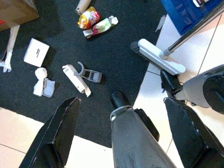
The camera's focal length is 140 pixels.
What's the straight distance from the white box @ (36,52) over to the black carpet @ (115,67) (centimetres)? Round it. 34 centimetres
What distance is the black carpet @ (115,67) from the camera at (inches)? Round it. 25 inches
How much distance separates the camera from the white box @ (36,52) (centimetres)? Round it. 59 centimetres
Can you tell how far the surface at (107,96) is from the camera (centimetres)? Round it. 65 centimetres
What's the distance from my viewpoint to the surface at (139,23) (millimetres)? 628 millimetres
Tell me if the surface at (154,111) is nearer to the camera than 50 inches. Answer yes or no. Yes
